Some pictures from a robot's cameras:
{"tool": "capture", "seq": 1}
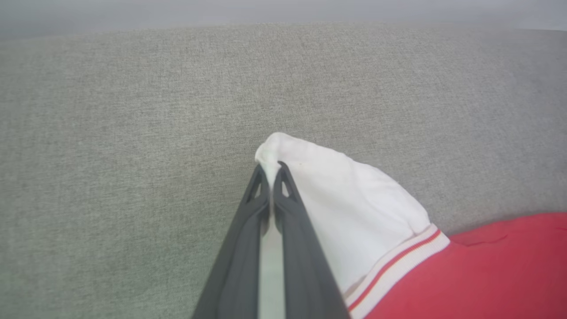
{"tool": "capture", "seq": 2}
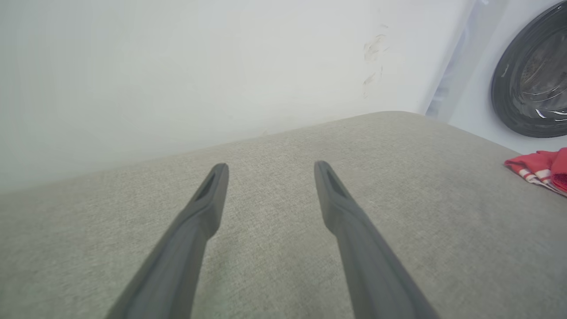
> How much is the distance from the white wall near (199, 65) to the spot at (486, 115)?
1.141 m.
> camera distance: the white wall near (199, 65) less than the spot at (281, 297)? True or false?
False.
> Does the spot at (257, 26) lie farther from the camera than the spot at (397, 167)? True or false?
True.
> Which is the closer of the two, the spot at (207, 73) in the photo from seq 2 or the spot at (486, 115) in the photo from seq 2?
The spot at (207, 73) in the photo from seq 2.
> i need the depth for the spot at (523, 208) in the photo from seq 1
0.185 m.
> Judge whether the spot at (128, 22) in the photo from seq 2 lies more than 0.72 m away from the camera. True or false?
False.
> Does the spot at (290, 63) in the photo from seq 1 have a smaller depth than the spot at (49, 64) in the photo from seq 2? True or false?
True.
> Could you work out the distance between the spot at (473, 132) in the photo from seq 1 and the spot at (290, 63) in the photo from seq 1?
0.185 m.
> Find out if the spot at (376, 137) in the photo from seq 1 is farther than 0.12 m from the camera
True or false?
True.
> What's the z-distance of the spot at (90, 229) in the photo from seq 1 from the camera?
0.133 m.
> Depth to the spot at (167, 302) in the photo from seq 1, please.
0.129 m.
